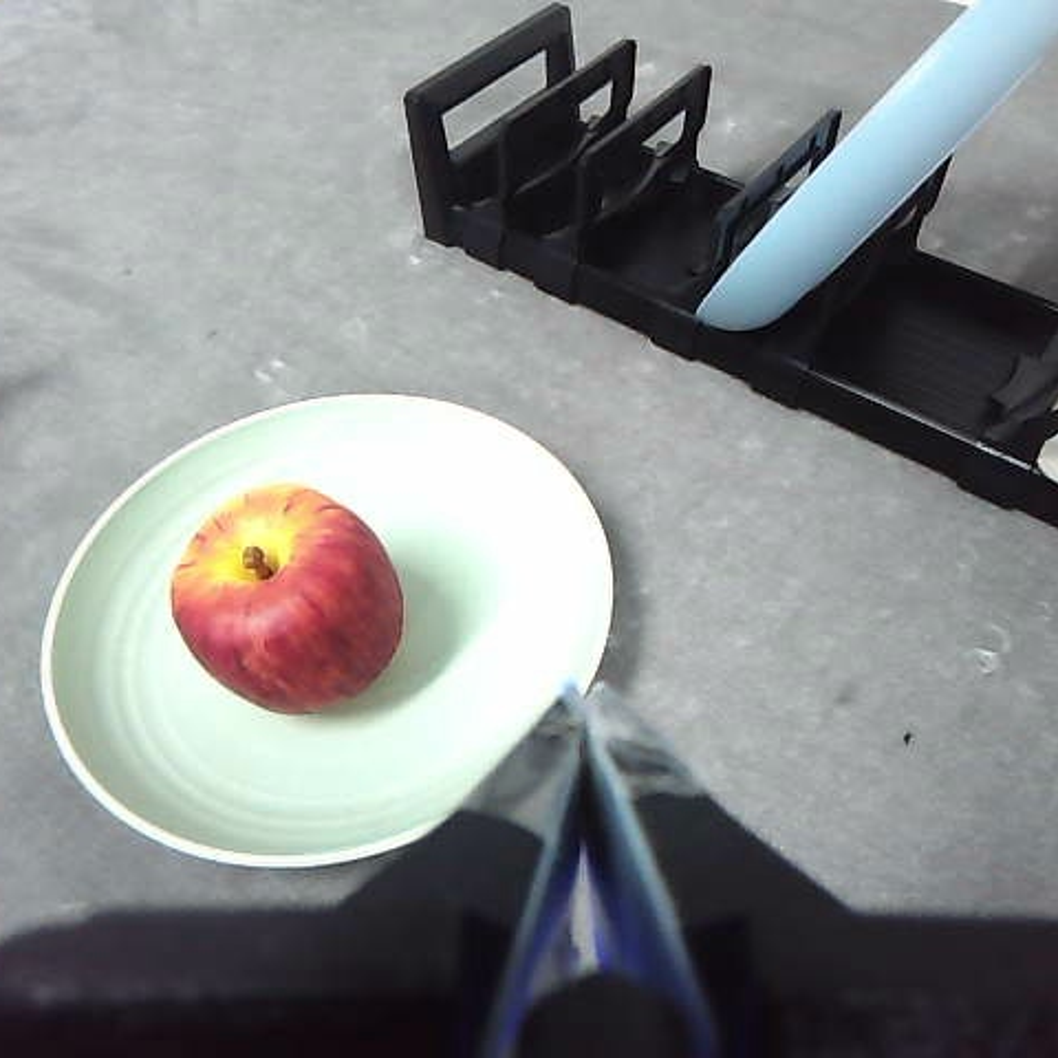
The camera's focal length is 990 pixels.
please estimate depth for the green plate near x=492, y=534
16 inches

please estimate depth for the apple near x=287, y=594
12 inches

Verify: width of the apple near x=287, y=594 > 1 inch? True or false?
true

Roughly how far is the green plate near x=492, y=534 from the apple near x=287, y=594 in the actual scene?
4 inches

